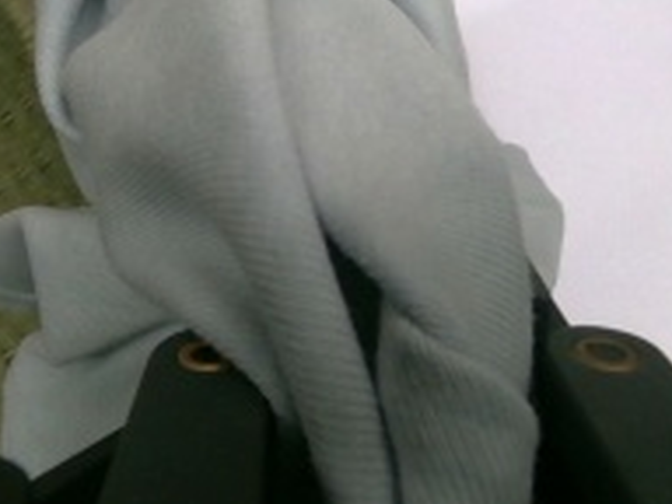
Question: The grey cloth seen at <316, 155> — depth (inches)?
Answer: Estimated at 2.9 in.

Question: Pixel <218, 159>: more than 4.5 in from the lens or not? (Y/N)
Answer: N.

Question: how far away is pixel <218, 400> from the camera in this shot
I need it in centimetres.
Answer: Approximately 7.3 cm.

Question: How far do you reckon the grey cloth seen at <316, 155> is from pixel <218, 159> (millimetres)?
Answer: Best guess: 9 mm.

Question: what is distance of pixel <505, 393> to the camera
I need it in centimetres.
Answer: I'd estimate 7.1 cm.

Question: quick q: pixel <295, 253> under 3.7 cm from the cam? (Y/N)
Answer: N.

